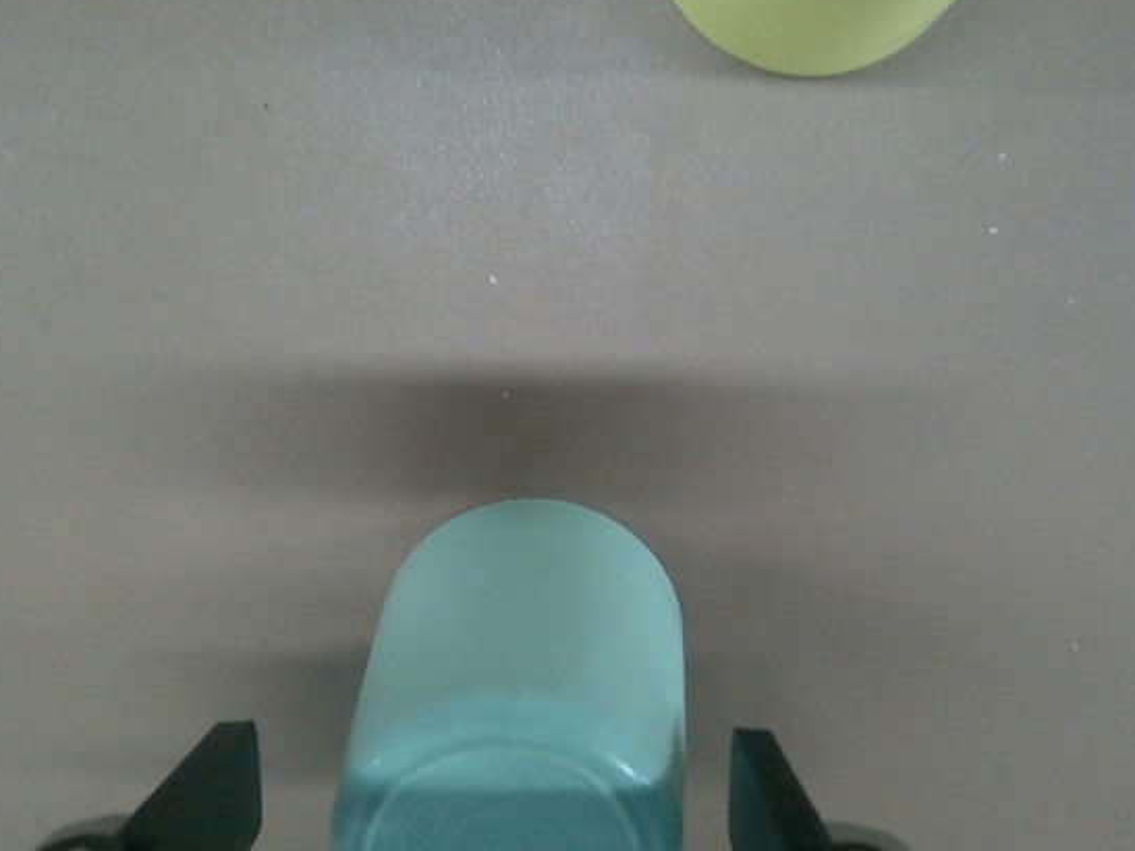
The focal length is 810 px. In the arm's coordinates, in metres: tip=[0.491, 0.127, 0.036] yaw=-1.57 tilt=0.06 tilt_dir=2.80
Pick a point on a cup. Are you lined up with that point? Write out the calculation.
Cup: pixel (513, 733)
Going straight down, the gripper lands at: (502, 748)
Error right in the picture ≈ 0.005 m
Error up in the picture ≈ 0.028 m
Picture right, in the arm's axes = (cos(yaw), sin(yaw)) = (cos(-1.57), sin(-1.57)) = (0.001, -1.000)
Picture up, in the arm's axes = (-sin(yaw), cos(yaw)) = (1.000, 0.001)
Move = error right * picture right + error up * picture up = 0.005 * (0.001, -1.000) + 0.028 * (1.000, 0.001) = (0.028, -0.005) m
New position = tip + move = (0.491, 0.127) + (0.028, -0.005) = (0.519, 0.122) m
Length of the move = sqrt(0.028^2 + (-0.005)^2) = 0.028 m
Lined up (within 0.02 m)? 0.028 >= 0.02, so no
